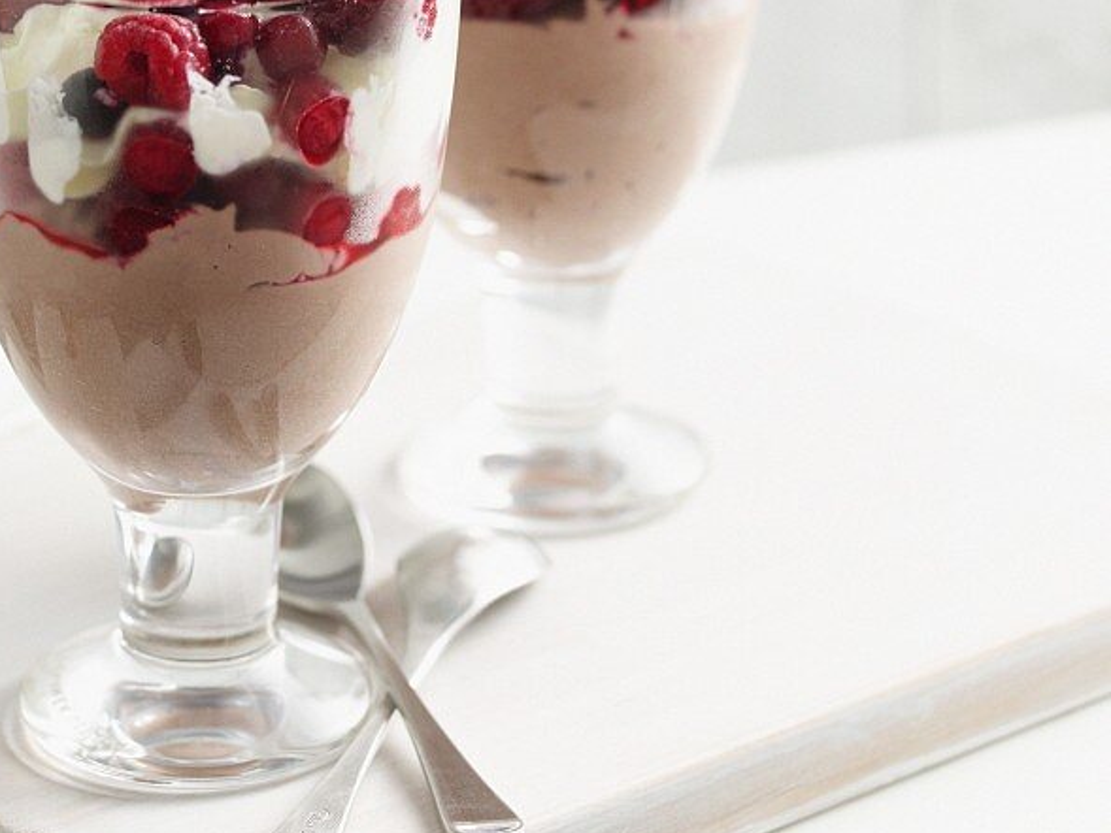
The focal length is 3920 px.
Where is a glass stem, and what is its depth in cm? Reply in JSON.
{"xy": [198, 575], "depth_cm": 65.9}
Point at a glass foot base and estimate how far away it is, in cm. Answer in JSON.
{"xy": [185, 717], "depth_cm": 64.8}
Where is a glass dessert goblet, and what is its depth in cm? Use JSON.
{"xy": [197, 255], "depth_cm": 61.3}
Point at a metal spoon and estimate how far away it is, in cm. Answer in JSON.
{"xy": [338, 594], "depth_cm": 68.6}
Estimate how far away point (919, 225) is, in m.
0.91
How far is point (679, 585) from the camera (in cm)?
69.3
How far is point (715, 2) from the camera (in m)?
0.72
